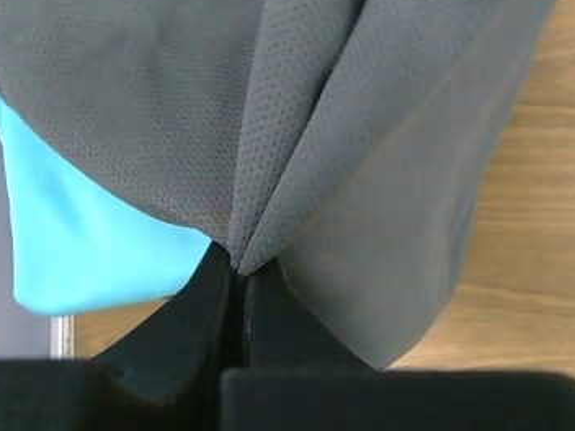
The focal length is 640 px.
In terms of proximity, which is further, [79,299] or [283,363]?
[79,299]

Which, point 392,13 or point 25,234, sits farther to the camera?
point 25,234

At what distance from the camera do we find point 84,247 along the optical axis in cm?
36.7

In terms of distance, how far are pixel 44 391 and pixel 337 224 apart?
4.55 inches

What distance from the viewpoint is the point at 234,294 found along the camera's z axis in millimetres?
106

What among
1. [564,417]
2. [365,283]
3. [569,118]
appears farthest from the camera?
[569,118]

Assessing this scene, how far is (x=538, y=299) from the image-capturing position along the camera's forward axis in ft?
1.161

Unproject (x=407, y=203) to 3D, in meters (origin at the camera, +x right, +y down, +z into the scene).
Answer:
(0.032, -0.003, 0.170)

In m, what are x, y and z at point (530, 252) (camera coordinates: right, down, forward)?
(0.132, 0.020, 0.352)

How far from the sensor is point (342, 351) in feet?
0.263

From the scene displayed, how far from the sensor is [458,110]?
16.8cm

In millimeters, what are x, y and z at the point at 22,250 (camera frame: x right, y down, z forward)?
(-157, 21, 376)

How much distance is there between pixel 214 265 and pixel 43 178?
11.22 inches

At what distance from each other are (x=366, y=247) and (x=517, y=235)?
219mm

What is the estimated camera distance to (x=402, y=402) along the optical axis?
3.3cm

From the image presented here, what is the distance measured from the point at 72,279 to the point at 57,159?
0.071 metres

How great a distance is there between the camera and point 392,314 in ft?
0.622

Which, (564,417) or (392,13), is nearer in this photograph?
(564,417)

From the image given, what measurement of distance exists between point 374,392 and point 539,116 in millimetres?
342

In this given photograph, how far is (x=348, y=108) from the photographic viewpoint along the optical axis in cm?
12.0

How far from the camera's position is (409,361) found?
379 millimetres

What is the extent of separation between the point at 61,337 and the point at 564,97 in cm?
37.0

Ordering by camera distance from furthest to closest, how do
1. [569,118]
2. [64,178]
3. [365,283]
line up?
[64,178] > [569,118] > [365,283]
